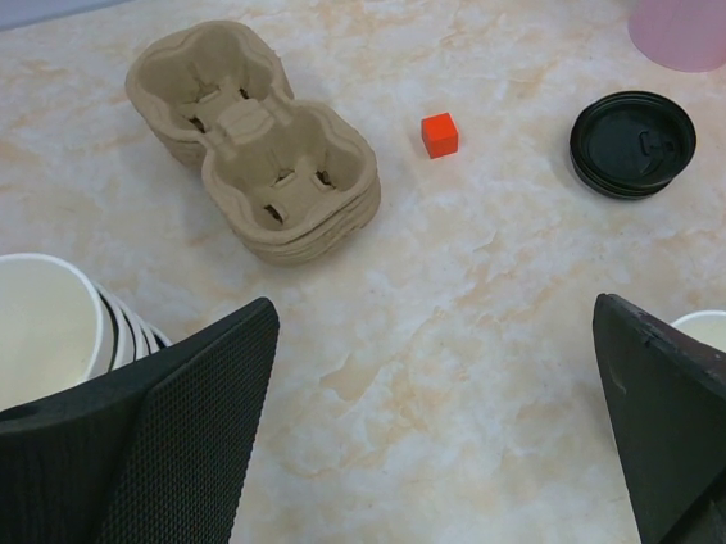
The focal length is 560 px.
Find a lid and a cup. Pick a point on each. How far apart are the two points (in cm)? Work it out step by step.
Lid: pixel (631, 140), depth ~ 45.9 cm
Cup: pixel (718, 329), depth ~ 30.4 cm
Offset across the image ~ 13.1 cm
Depth offset = 45.9 - 30.4 = 15.5 cm
Distance = sqrt(offset across the image**2 + depth offset**2) = sqrt(13.1**2 + 15.5**2) = 20.3 cm
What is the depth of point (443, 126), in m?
0.46
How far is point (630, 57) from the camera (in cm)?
53.9
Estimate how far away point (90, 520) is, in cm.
6.8
